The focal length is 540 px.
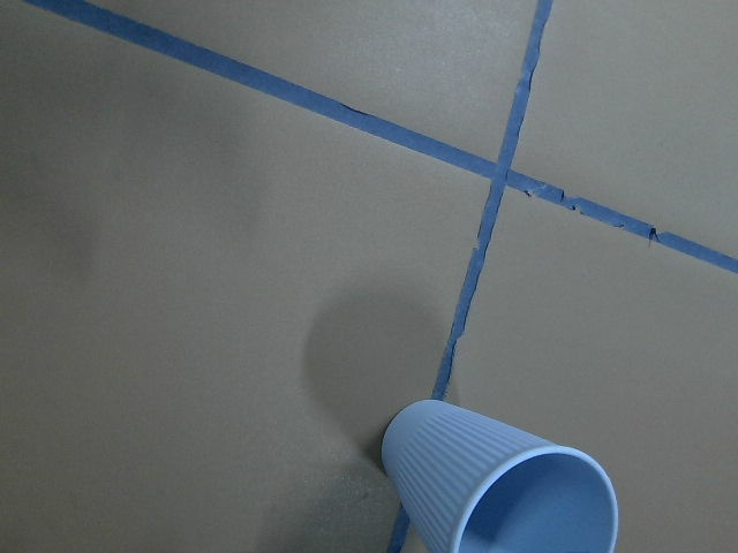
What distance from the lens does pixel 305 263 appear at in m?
0.28

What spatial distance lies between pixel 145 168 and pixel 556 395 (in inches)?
10.90

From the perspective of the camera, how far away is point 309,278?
11.20 inches

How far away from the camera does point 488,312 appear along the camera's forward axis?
0.32 metres

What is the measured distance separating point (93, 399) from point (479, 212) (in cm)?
22.6

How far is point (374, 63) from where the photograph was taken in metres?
0.28

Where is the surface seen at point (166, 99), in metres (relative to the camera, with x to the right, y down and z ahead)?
(-0.096, -0.085, 0.253)

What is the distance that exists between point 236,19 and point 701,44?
0.31 m

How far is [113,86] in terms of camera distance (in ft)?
0.80

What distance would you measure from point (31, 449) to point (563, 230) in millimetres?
312

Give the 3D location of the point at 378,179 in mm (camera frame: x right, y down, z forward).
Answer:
(5, -55, 292)

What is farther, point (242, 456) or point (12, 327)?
point (242, 456)

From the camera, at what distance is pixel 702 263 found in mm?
382

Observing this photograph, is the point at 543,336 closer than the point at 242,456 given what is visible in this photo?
No

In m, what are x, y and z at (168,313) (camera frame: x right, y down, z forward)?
(-0.098, 0.017, 0.262)

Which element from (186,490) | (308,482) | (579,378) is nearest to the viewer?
(186,490)

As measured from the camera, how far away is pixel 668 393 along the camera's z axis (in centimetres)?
38.2

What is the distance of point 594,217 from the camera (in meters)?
0.34

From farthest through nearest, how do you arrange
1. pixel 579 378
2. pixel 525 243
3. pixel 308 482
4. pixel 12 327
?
1. pixel 579 378
2. pixel 525 243
3. pixel 308 482
4. pixel 12 327

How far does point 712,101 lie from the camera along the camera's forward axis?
0.37 m

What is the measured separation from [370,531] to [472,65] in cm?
27.5

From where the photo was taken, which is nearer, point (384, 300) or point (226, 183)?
point (226, 183)

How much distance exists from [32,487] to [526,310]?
28.0 centimetres
